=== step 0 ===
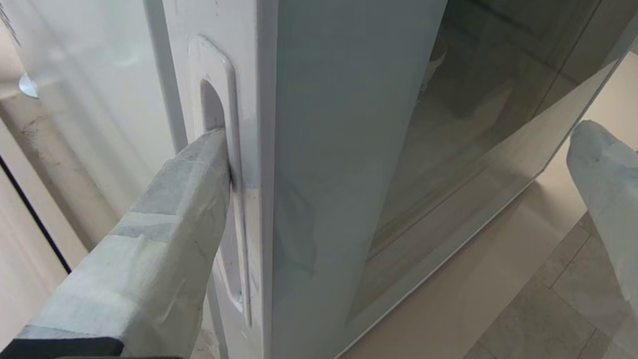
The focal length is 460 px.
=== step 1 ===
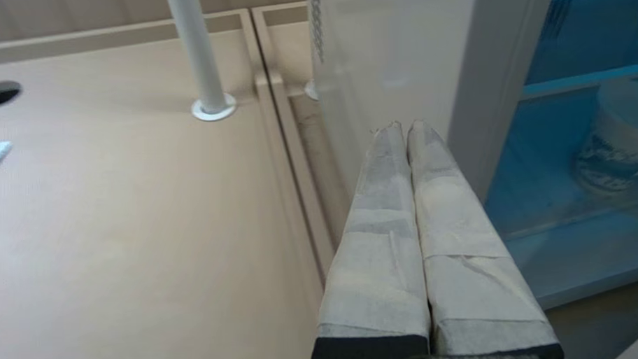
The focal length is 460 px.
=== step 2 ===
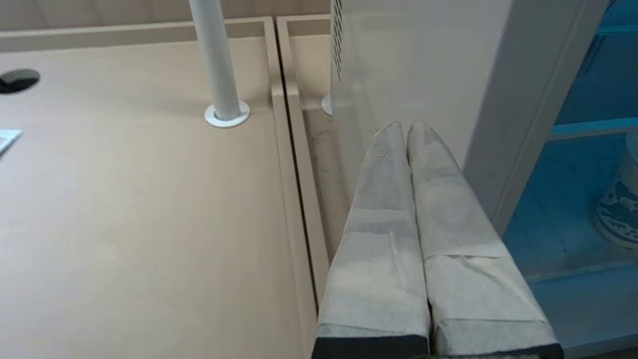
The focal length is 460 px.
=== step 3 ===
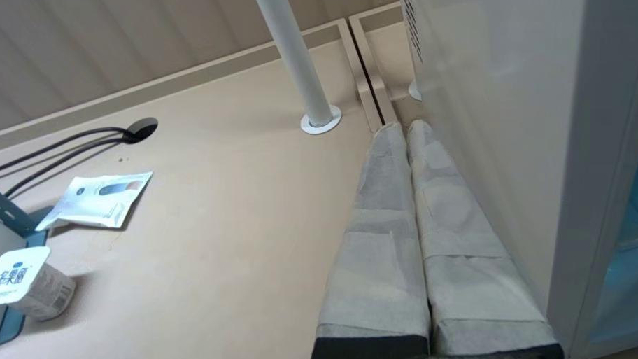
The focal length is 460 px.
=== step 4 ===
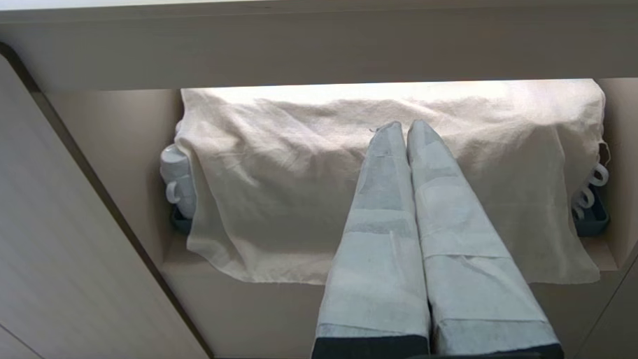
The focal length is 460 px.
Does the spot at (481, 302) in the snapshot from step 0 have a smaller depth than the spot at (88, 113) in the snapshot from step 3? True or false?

True.

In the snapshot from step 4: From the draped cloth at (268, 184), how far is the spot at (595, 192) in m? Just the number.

0.571

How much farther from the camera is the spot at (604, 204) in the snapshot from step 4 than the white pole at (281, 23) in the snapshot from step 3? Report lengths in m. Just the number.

0.254

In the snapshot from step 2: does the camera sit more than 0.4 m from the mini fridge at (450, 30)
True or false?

False.

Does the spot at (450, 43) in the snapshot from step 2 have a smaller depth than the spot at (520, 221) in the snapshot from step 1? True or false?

True.

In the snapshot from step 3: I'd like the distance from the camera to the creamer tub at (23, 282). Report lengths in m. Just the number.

0.525

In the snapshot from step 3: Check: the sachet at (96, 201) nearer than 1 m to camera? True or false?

True.

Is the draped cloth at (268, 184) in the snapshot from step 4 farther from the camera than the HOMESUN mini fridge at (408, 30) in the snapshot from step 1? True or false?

True.

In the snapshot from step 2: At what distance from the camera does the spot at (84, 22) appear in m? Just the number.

0.704

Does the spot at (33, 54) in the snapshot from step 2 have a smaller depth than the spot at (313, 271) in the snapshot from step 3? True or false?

False.

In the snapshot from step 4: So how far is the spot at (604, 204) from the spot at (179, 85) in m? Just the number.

0.712

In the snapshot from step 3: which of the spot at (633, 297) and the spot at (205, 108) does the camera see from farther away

spot at (205, 108)

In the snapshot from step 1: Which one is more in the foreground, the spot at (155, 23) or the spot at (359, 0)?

spot at (359, 0)

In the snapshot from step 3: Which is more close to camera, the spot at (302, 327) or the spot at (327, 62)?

spot at (302, 327)

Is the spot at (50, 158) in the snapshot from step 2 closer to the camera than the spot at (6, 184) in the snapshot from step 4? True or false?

True.

